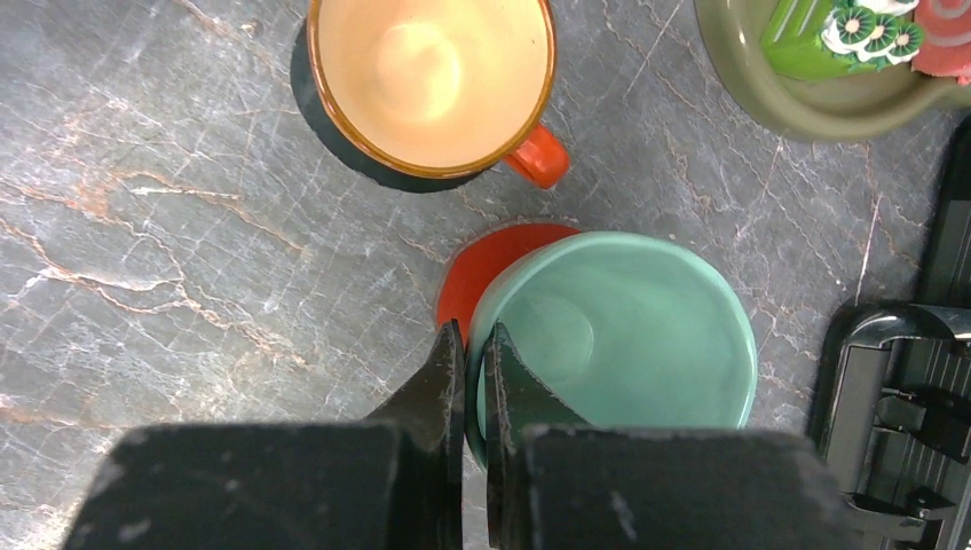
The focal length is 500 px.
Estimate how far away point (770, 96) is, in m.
0.208
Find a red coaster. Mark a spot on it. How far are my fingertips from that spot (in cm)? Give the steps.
Where the fingertips would meet: pixel (477, 332), depth ≈ 15.0 cm
Red coaster: pixel (494, 252), depth ≈ 19.9 cm
Ahead = object depth - fingertip depth = 19.9 - 15.0 = 4.9 cm
Right of the fingertips ≈ 0.6 cm
Down from the fingertips ≈ -2.6 cm
Distance = √(ahead² + right² + down²) = √(4.9² + 0.6² + (-2.6)²) = 5.6 cm
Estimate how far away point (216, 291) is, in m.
0.180
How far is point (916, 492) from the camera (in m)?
0.277
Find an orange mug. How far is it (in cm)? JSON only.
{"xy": [433, 69], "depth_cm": 15.6}
